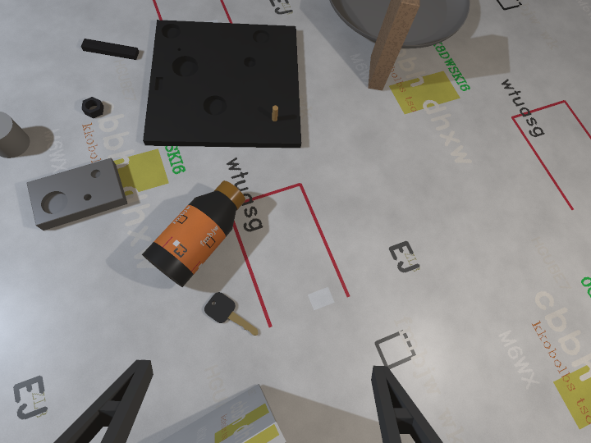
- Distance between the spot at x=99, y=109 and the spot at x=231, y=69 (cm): 15.6
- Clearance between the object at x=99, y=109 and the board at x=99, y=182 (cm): 6.5
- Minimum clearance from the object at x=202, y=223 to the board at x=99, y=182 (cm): 6.1
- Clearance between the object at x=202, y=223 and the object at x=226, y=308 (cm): 2.8
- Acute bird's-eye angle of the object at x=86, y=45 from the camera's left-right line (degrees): 8
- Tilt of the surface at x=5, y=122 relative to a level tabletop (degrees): 0
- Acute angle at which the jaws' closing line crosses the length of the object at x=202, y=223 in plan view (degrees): 55
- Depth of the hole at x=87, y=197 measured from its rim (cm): 0.8
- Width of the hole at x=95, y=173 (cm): 1.0
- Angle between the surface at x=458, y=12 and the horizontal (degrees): 31
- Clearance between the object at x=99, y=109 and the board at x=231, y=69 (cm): 5.0
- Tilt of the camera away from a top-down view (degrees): 21
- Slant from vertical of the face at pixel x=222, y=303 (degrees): 90
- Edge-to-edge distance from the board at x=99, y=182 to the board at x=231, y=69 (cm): 3.7
